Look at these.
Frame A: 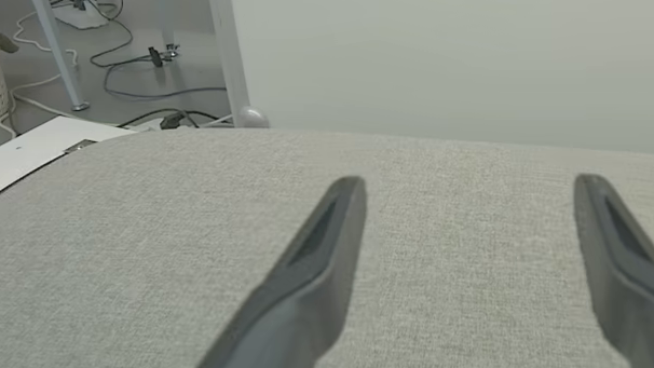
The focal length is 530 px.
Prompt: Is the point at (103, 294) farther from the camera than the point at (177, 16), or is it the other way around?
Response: The point at (177, 16)

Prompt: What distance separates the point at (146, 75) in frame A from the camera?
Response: About 151.2 cm

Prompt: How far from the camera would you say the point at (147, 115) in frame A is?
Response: About 129.2 cm

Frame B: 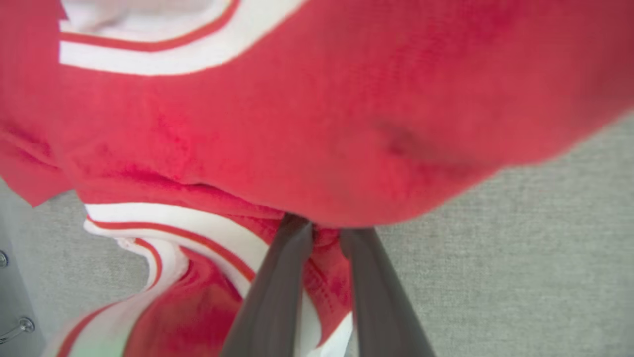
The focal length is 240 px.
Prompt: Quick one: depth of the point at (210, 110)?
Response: About 9.0 cm

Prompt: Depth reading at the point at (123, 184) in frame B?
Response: About 9.9 cm

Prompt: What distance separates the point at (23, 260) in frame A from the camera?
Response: About 33.2 cm

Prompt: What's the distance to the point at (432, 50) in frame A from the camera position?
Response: About 59.0 cm

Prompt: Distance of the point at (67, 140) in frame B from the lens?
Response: About 9.6 cm

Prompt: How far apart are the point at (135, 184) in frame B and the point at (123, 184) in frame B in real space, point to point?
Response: About 0.5 cm

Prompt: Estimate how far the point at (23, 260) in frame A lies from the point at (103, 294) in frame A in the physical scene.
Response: About 6.8 cm

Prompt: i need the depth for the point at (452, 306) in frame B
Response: About 10.2 cm

